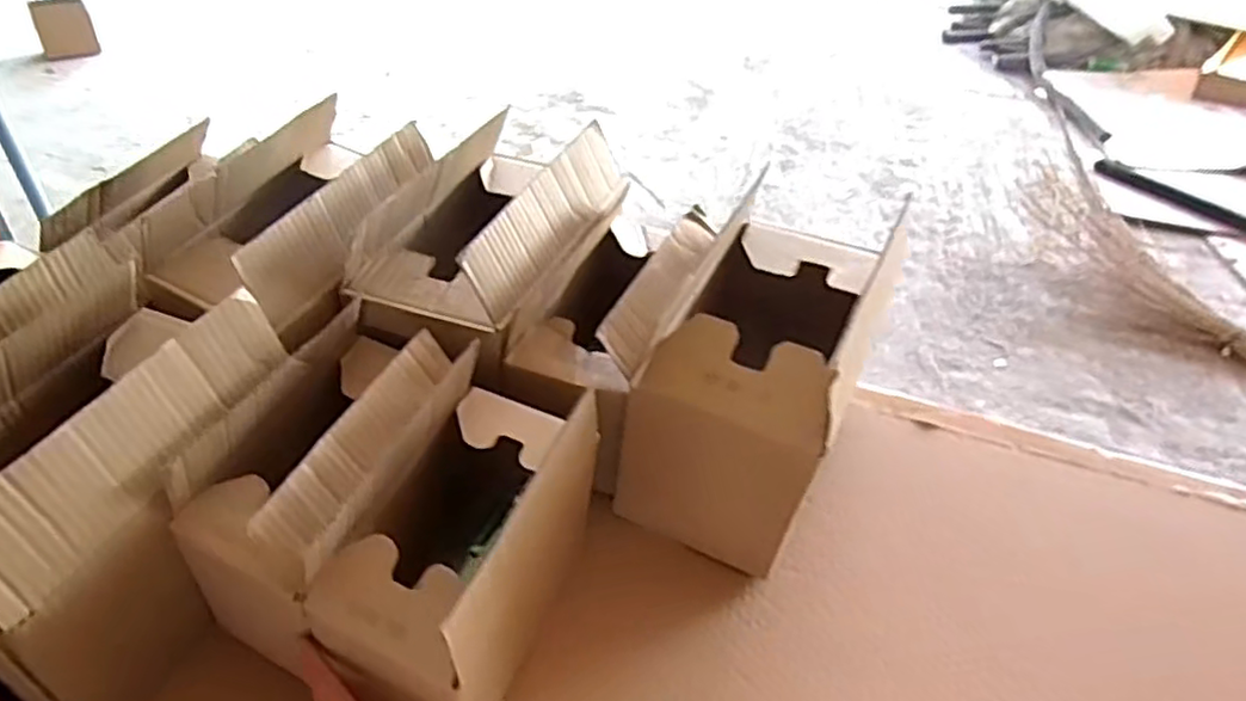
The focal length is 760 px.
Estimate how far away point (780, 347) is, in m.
0.531
